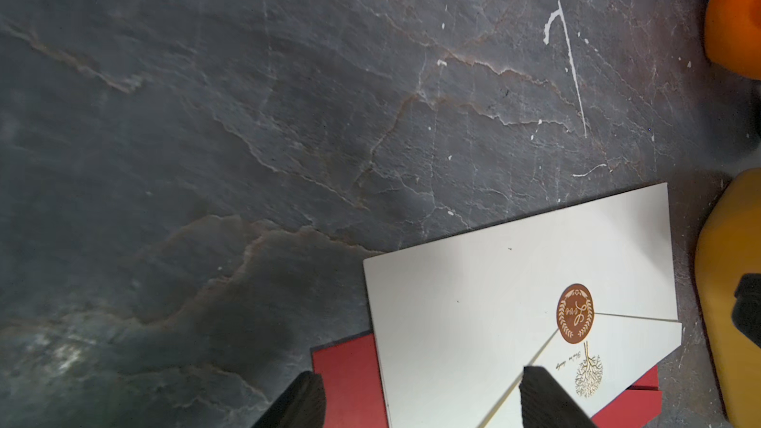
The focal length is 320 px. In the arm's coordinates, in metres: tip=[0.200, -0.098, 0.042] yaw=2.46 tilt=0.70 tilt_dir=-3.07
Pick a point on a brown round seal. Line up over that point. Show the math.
Brown round seal: pixel (574, 306)
Where the gripper would land: (377, 349)
Offset right in the picture ≈ 0.120 m
Offset up in the picture ≈ -0.003 m
Picture right, in the arm's axes = (cos(yaw), sin(yaw)) = (cos(2.46), sin(2.46)) = (-0.777, 0.630)
Picture up, in the arm's axes = (-sin(yaw), cos(yaw)) = (-0.630, -0.777)
Move = offset right × picture right + offset up × picture up = 0.120 × (-0.777, 0.630) + (-0.003) × (-0.630, -0.777) = (-0.091, 0.078) m
Goal = tip + move = (0.200, -0.098) + (-0.091, 0.078) = (0.109, -0.020) m
Length of the move = √((-0.091)² + 0.078²) = 0.120 m
Lined up already (within 0.02 m)? 0.120 ≥ 0.02, so no
